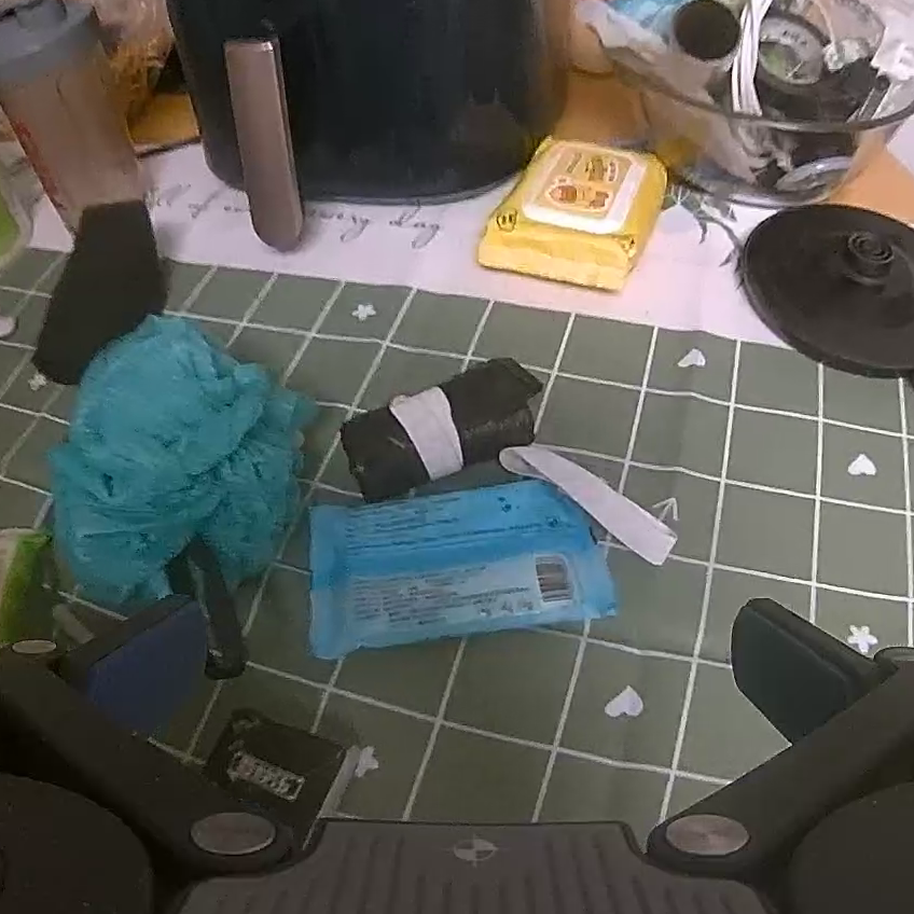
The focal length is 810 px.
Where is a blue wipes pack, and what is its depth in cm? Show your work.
Position in the image: (458, 578)
Endpoints: (309, 585), (598, 541)
Apparent size = sqrt((598 - 309)^2 + (585 - 541)^2) = 292 px
Physical size: about 12.8 cm
Distance = focal length * physical size / apparent size = 810 * 12.8 / 292 = 35.5 cm
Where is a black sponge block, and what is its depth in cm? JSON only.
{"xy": [102, 292], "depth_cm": 42.2}
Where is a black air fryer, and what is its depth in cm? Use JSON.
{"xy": [356, 7], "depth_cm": 42.6}
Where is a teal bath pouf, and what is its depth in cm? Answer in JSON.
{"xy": [172, 459], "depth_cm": 30.8}
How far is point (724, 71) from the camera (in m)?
0.410
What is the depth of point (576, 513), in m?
0.358
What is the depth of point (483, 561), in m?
0.343
